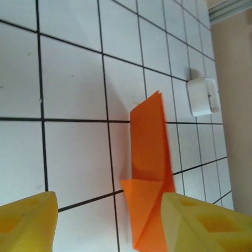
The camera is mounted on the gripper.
**The white block located at (200,97) vs the paper located at (149,157), closer to tool tip?
(1) the white block (2) the paper**
(2)

